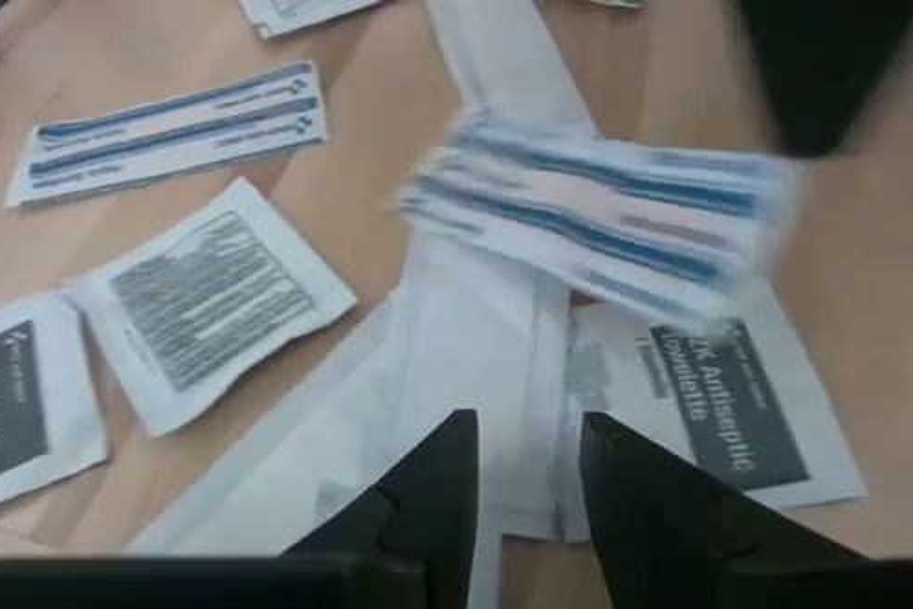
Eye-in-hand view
[INFO] hand lateral shift for the blue-striped packet seen at x=239, y=121: left: 8 cm
[INFO] the white packet seen at x=226, y=287 distance (gripper tips): 8 cm
[INFO] up/down move to align with the blue-striped packet seen at x=239, y=121 (tool frame): up: 5 cm
[INFO] the blue-striped packet seen at x=239, y=121 forward distance from tips along the gripper's pointing direction: 9 cm
